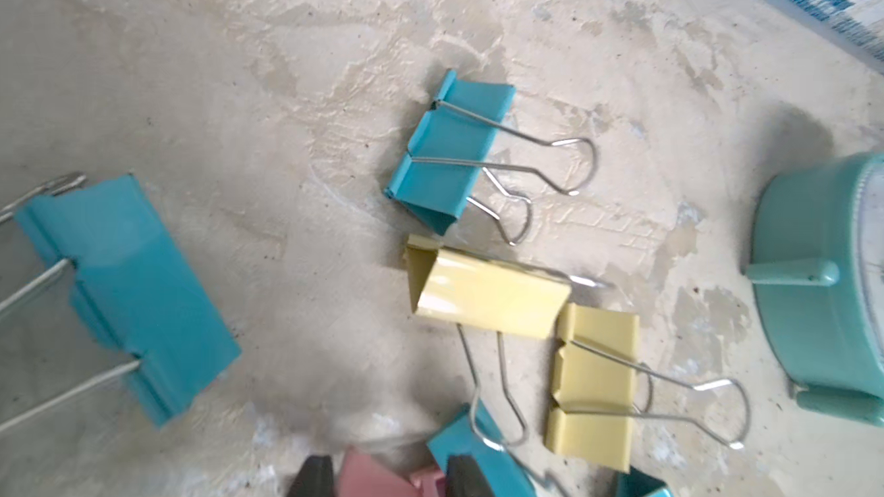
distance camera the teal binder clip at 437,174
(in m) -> The camera is 0.141 m from the teal binder clip at 437,174.
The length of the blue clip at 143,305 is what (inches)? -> Roughly 1.9 in at its longest.
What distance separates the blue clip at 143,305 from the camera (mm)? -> The camera is 95 mm from the blue clip at 143,305.
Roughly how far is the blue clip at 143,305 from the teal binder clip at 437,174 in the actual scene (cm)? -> Best guess: 8.7 cm.
